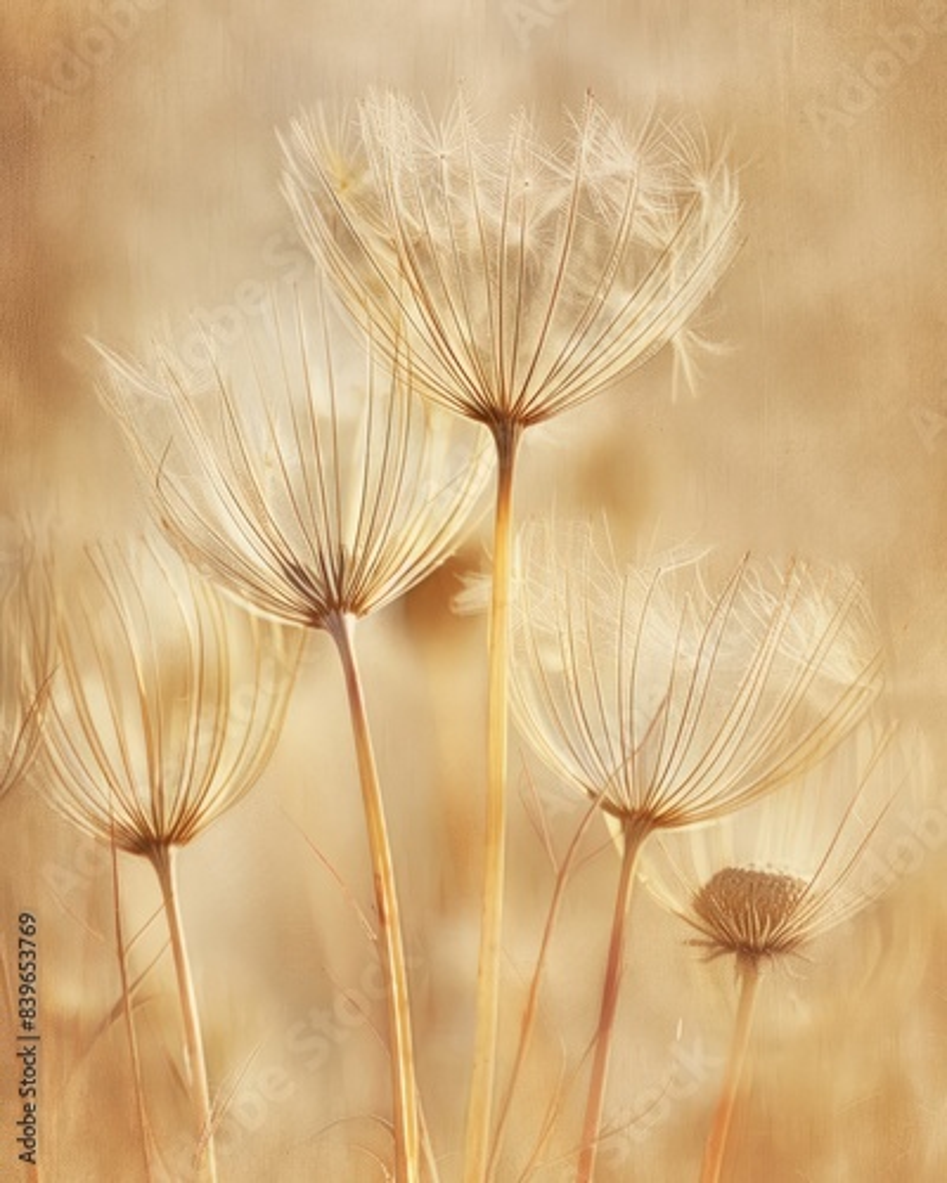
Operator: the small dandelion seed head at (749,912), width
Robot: 0.012 meters
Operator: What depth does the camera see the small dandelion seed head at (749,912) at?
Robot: 0.236 meters
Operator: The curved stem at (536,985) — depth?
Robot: 0.237 meters
